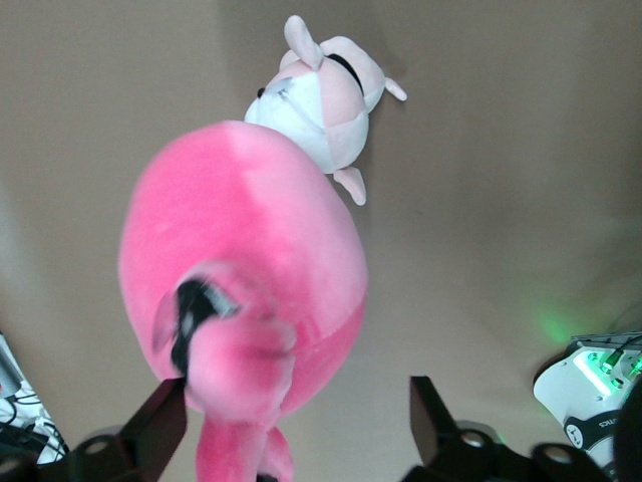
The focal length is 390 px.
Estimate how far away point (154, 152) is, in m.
0.492
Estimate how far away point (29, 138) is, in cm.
47.4
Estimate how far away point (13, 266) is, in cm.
56.4
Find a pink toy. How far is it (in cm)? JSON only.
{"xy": [244, 276], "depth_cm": 17.0}
